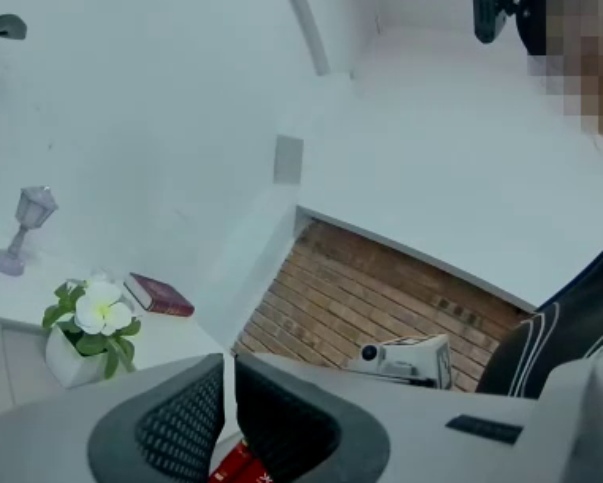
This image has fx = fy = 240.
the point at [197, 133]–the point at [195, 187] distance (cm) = 18.7
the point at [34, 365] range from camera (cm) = 14.7
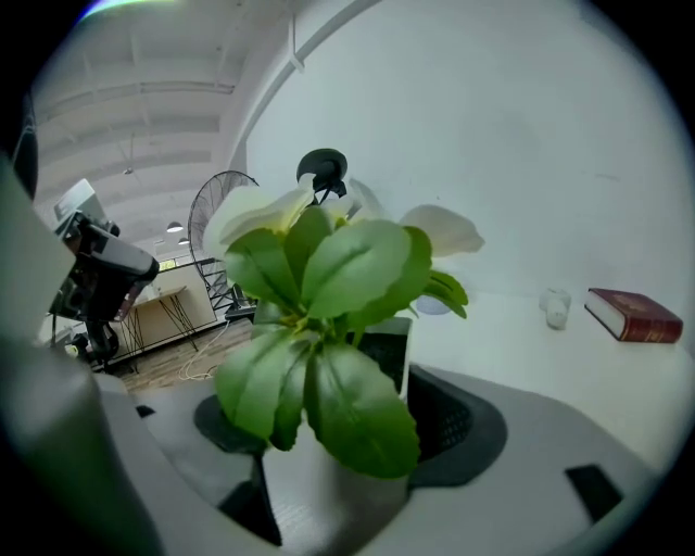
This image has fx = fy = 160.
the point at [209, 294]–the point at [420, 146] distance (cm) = 259.3
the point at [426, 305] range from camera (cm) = 31.4
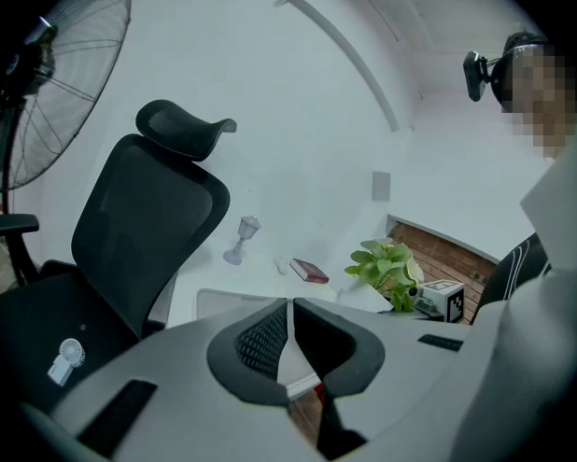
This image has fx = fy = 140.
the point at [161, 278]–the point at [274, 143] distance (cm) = 62.4
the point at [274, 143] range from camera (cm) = 55.6
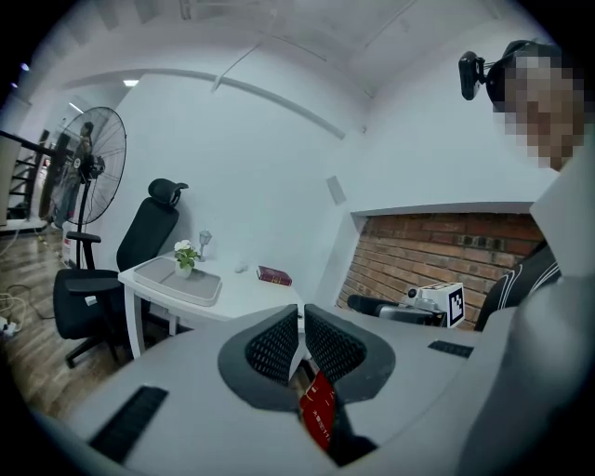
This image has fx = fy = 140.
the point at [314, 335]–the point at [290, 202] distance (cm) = 99.8
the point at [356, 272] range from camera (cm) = 94.5
